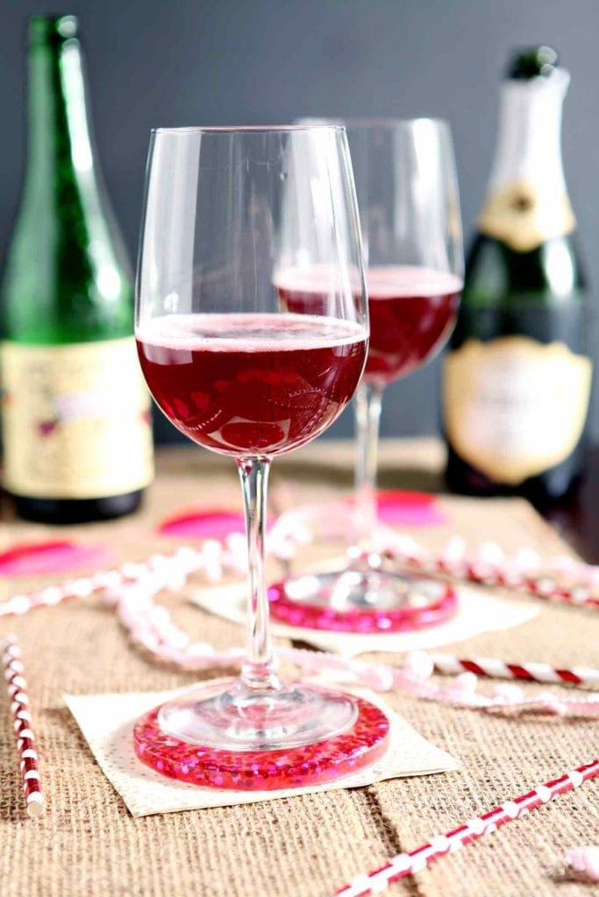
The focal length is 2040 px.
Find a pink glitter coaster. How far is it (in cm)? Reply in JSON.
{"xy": [264, 762], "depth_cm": 74.2}
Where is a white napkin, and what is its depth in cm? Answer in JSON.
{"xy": [182, 795], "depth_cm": 73.0}
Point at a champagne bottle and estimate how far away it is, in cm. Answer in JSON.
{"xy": [522, 308], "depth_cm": 116.8}
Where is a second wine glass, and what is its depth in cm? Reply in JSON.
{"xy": [394, 356], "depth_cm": 95.5}
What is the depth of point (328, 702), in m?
0.80
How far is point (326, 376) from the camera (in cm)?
74.7
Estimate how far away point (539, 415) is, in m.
1.17
